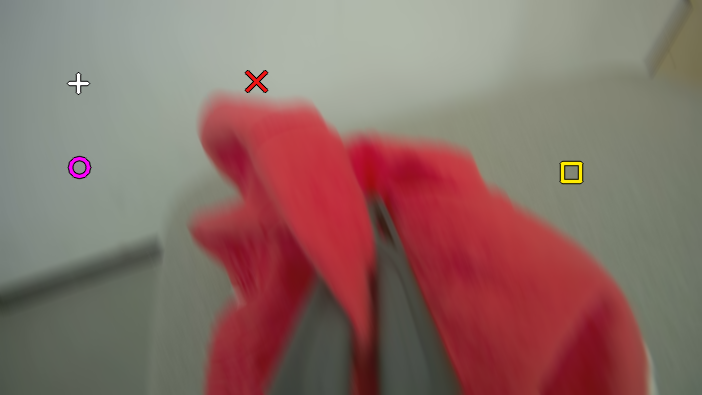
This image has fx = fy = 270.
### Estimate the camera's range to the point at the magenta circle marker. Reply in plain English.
Its depth is about 50.4 centimeters.

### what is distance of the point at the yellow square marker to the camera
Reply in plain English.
Looks like 30.2 centimeters.

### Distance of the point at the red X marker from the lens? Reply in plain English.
52.1 centimeters from the camera.

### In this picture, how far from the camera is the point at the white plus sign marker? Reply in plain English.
It's roughly 42.2 centimeters from the lens.

